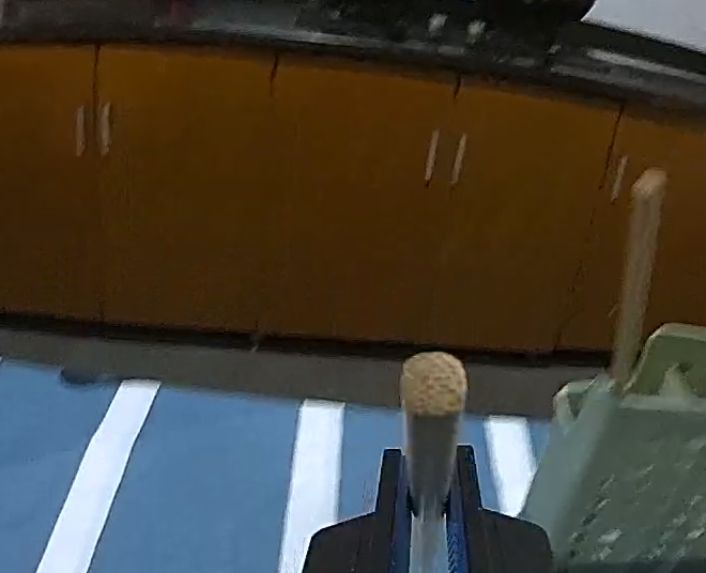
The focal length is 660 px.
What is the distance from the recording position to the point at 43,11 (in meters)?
1.372

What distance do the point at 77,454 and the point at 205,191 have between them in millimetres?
1077

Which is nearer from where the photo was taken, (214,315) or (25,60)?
(25,60)

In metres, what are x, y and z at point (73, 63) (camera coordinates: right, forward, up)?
(-0.595, 1.244, 0.463)

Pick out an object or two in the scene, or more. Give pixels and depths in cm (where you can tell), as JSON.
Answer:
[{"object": "green perforated holder", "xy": [665, 464], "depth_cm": 28.2}, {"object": "wooden chopstick", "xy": [433, 383]}, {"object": "blue striped tablecloth", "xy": [25, 527], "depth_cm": 32.4}]

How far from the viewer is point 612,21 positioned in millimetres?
1774

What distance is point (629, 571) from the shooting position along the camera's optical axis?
325 mm

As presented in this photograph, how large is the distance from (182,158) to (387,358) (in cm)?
70.6

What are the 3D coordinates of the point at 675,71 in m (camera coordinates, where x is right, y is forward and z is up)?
(0.978, 1.788, 0.677)

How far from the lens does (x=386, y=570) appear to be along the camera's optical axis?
0.274 ft

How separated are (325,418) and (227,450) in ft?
0.246

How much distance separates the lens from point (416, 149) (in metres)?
1.380

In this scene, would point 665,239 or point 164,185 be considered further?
point 665,239

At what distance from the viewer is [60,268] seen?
1.472m

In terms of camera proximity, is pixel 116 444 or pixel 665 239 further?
pixel 665 239

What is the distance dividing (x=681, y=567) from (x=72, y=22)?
1403mm

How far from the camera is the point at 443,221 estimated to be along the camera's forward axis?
146.6cm

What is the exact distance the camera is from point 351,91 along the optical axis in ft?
4.315
